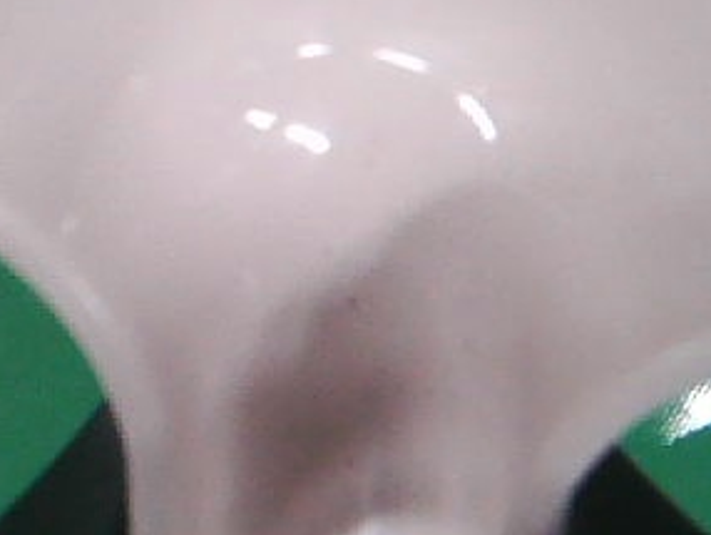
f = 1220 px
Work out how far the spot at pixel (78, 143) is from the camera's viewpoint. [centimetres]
14.3
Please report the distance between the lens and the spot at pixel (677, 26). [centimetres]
13.9
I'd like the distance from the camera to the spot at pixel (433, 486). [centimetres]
10.6
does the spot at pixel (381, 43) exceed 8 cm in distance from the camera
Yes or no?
Yes
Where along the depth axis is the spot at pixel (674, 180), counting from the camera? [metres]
0.141
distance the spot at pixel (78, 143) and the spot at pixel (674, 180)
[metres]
0.069
